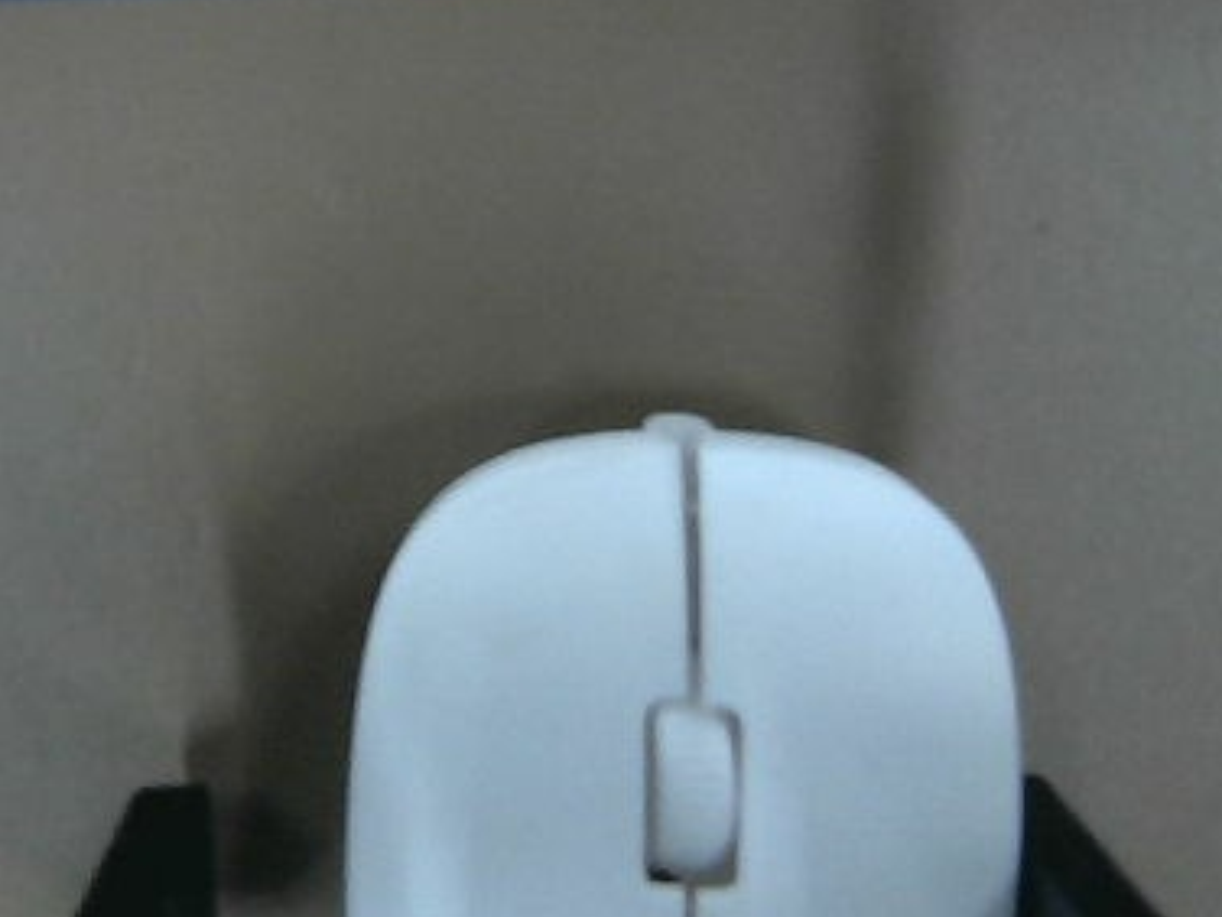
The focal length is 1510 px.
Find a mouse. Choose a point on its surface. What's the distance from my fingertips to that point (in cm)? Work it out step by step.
Where the fingertips would meet: at (582, 837), depth ≈ 16.0 cm
Mouse: at (684, 739), depth ≈ 12.5 cm
Ahead = object depth - fingertip depth = 12.5 - 16.0 = -3.5 cm
Right of the fingertips ≈ 0.6 cm
Down from the fingertips ≈ -2.1 cm
Distance = √(ahead² + right² + down²) = √((-3.5)² + 0.6² + (-2.1)²) = 4.1 cm
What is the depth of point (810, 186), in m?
0.134
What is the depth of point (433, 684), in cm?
12.6
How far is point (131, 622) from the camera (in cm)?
14.6
